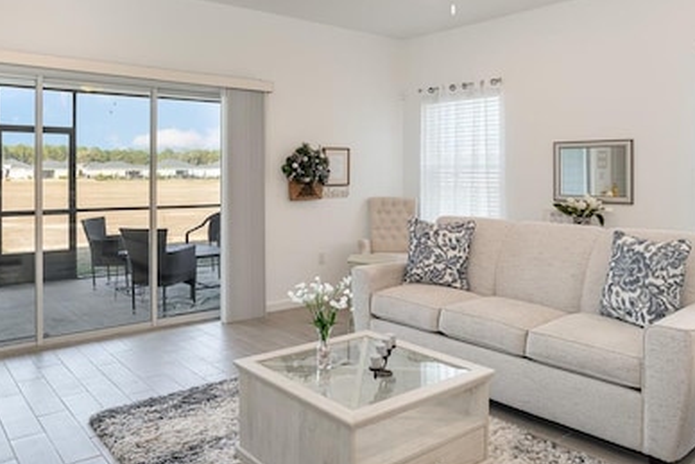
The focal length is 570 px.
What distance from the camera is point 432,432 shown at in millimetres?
2500

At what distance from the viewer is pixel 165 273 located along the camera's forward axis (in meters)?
4.97

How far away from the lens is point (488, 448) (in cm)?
266

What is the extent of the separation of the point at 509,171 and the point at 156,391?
12.0 ft

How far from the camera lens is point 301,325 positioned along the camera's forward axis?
503 centimetres

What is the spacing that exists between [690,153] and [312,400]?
11.8 ft

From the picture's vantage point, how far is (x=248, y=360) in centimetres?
270

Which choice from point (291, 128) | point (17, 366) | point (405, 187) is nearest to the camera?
point (17, 366)

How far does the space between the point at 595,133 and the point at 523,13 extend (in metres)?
1.33

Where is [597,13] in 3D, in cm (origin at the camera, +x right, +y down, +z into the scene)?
(209, -184, 469)

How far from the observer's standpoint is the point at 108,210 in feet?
15.1

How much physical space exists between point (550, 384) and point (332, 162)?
11.2 feet

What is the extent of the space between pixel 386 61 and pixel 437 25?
753 millimetres

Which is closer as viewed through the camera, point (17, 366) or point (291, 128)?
point (17, 366)

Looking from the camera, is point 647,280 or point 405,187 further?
point 405,187

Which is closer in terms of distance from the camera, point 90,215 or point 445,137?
point 90,215

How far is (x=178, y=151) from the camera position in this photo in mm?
4925

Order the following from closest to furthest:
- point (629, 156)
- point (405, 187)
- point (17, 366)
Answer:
point (17, 366)
point (629, 156)
point (405, 187)

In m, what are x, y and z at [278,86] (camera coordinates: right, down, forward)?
(-0.66, -1.40, 5.34)

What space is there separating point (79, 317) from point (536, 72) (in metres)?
4.44

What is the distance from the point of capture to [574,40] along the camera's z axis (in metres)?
4.87

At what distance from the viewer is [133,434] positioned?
2.91 metres

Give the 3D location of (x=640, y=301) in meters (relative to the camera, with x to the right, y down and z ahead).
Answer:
(1.50, 0.35, 3.02)
